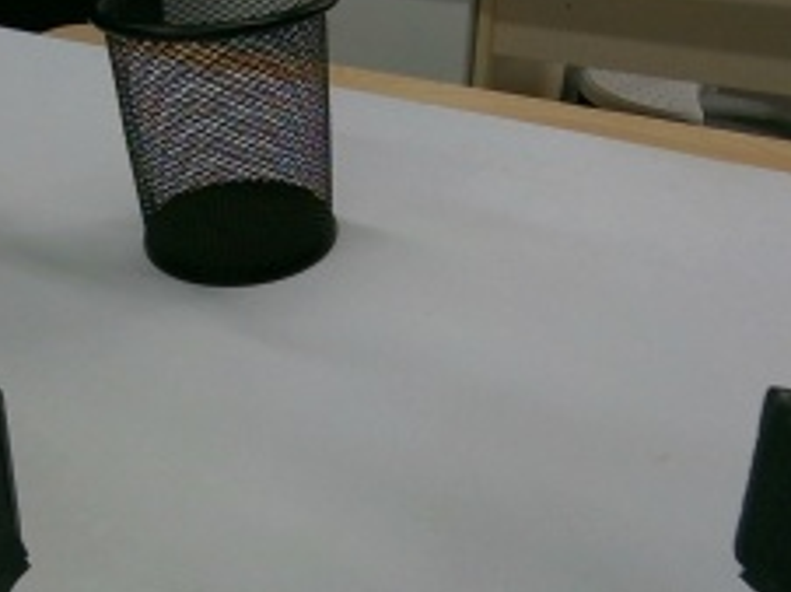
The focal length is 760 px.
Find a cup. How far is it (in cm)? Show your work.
Position in the image: (222, 117)
Endpoints: (124, 126), (330, 126)
Size in the image = 330 - 124 = 206 px
Physical size ≈ 7.7 cm
Distance from the camera = focal length × physical size / size in the image = 760 × 7.7 / 206 = 28.4 cm
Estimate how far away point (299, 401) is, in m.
0.247
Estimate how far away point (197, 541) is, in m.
0.203
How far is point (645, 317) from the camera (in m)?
0.276
